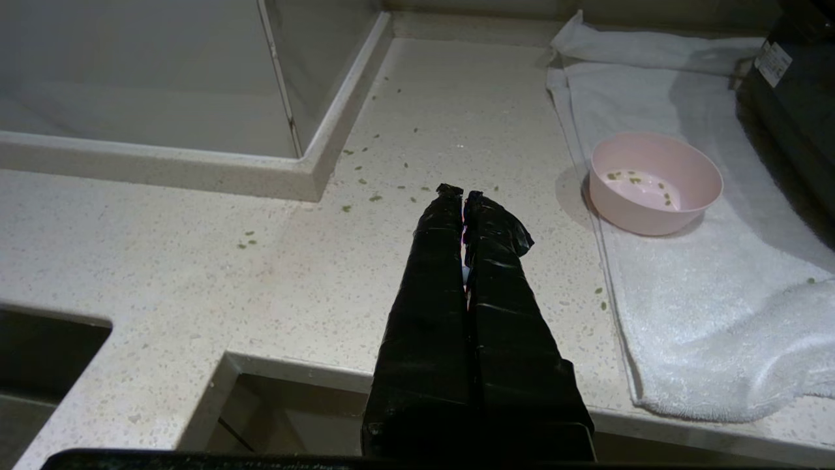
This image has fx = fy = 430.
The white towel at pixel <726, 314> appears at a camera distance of 35cm.
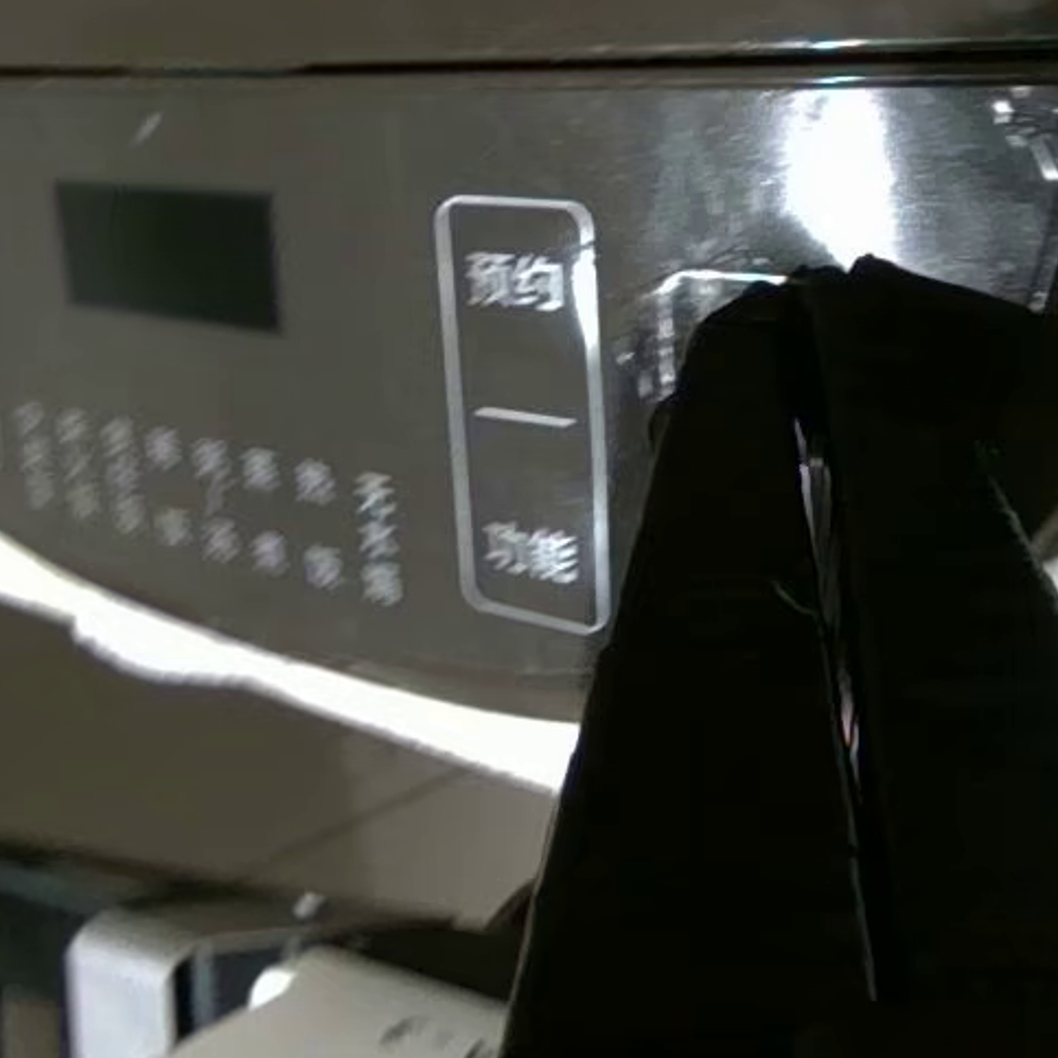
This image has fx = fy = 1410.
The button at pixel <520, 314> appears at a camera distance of 14cm.
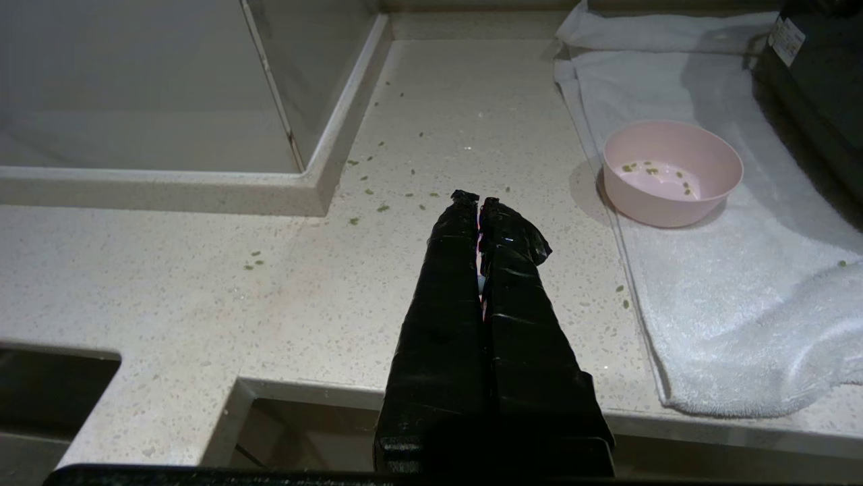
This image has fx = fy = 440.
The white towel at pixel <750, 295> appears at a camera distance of 35cm.
